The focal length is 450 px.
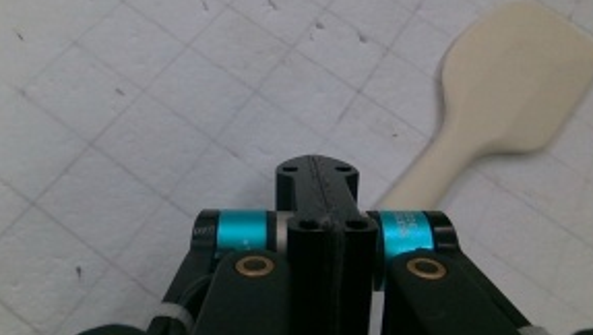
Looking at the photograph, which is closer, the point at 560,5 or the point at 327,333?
the point at 327,333

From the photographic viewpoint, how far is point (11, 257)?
3.74 inches

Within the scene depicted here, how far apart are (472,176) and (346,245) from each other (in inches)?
2.96

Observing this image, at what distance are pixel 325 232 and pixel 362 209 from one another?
5.0 centimetres

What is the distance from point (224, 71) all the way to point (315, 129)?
30mm

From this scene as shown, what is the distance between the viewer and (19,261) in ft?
0.312

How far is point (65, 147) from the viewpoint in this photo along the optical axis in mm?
107

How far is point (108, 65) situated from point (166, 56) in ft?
0.051

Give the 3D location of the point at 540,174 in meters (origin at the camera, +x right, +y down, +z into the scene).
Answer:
(0.071, 0.002, 0.136)

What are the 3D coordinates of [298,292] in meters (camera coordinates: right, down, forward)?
(0.000, 0.019, 0.069)

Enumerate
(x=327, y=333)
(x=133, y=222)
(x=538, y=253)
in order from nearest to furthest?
(x=327, y=333)
(x=133, y=222)
(x=538, y=253)

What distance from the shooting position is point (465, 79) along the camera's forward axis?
0.144 metres

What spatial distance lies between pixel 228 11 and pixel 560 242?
0.381 feet

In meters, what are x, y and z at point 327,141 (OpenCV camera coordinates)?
(0.008, -0.007, 0.124)

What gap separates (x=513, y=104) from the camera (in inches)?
5.69

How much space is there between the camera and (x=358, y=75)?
0.445 ft

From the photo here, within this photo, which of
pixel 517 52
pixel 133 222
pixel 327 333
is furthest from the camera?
pixel 517 52

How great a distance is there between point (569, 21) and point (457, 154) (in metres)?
0.078

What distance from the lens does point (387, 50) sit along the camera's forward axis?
142mm

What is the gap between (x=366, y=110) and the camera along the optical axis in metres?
0.131

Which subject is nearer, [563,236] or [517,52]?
[563,236]

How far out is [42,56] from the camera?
115 mm

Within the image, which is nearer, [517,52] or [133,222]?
[133,222]
